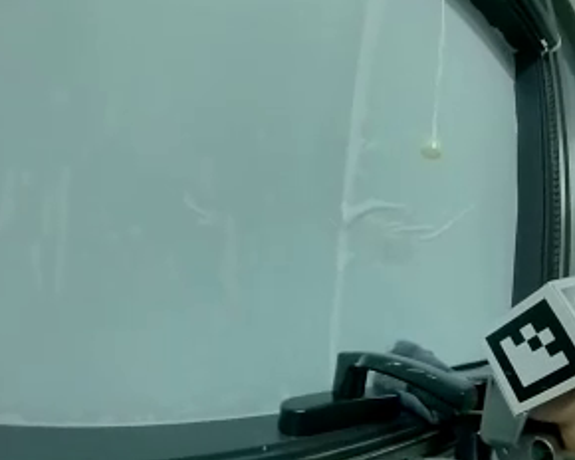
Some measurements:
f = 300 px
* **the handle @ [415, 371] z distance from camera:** 17.2 centimeters
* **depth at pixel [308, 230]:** 27.0 centimeters
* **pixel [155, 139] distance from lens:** 22.9 centimeters
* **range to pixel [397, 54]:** 35.2 centimeters
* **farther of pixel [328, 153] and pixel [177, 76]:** pixel [328, 153]
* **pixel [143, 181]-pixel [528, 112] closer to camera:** pixel [143, 181]
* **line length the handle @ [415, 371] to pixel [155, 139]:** 24.9 centimeters
